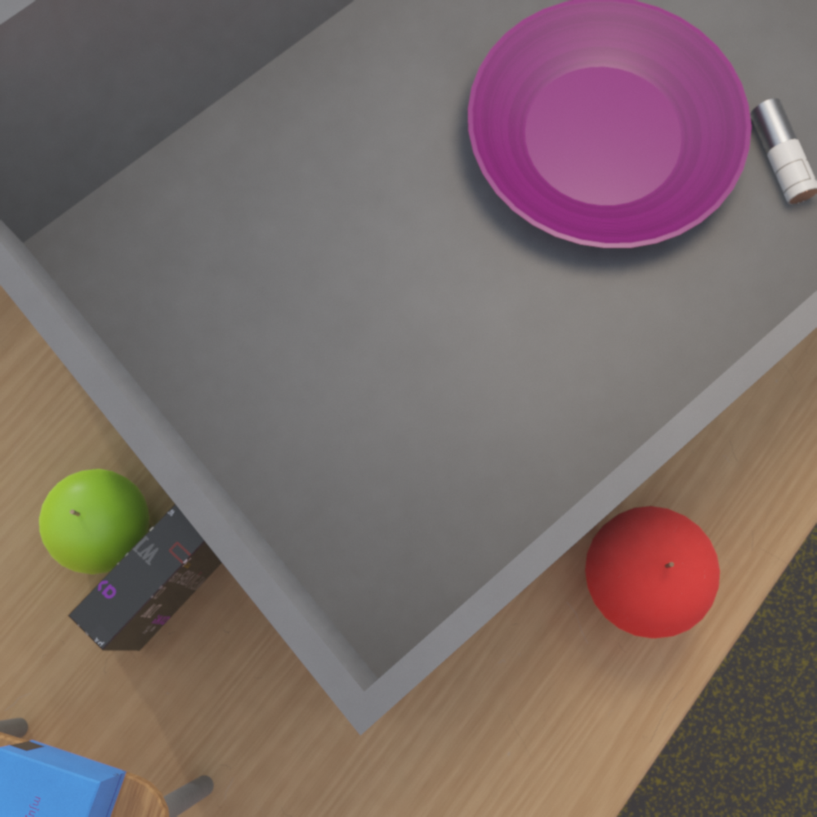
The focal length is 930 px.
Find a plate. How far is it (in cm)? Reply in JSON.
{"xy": [609, 122], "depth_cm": 64.6}
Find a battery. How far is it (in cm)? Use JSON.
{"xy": [784, 151], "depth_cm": 62.1}
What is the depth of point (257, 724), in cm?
55.4
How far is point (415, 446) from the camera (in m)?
0.593
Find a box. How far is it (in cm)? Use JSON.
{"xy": [147, 585], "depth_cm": 50.6}
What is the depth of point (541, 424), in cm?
59.6
